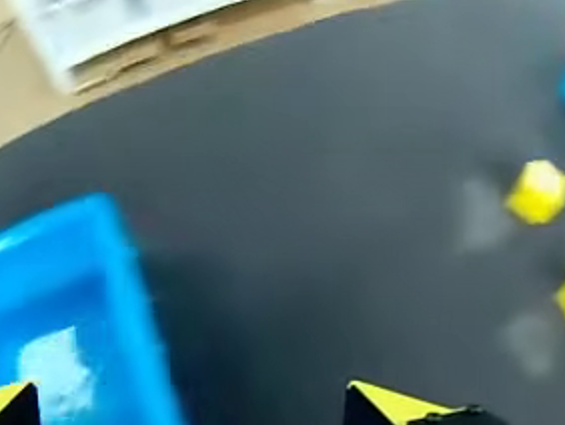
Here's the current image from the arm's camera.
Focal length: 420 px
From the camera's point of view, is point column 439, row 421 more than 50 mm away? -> yes
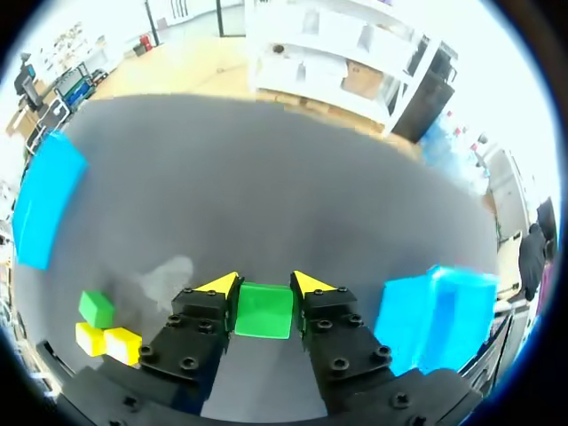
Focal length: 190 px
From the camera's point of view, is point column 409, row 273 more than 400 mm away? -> no
